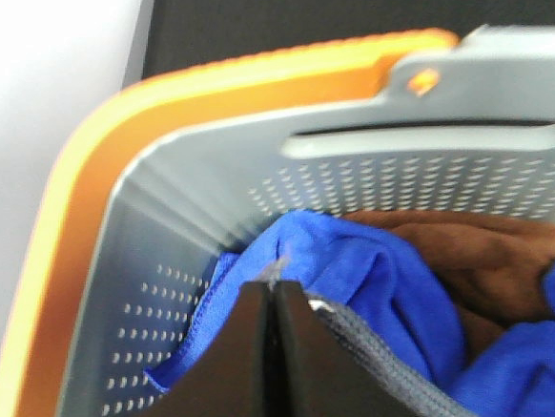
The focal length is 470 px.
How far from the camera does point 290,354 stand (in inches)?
3.33

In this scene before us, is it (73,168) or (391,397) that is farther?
(73,168)

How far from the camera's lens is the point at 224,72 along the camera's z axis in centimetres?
16.9

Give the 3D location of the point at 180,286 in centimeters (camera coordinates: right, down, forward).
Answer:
(-5.3, 4.3, 25.9)

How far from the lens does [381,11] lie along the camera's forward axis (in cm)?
37.1

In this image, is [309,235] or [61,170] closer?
[61,170]

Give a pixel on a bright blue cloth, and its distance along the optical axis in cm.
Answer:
(345,270), 26.3 cm

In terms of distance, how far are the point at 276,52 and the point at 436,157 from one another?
0.665ft

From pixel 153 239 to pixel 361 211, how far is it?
135 millimetres

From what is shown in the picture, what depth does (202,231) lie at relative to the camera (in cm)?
26.8

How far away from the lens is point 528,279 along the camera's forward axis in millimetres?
272

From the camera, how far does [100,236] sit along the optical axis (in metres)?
0.188

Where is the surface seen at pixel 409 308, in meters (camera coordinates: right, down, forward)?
(0.071, 0.054, 0.259)

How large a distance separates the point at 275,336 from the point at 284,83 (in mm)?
96

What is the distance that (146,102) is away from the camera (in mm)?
174

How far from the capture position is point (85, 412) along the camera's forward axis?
18.7 cm

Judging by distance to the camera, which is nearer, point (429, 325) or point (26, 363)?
point (26, 363)

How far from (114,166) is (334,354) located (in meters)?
0.134
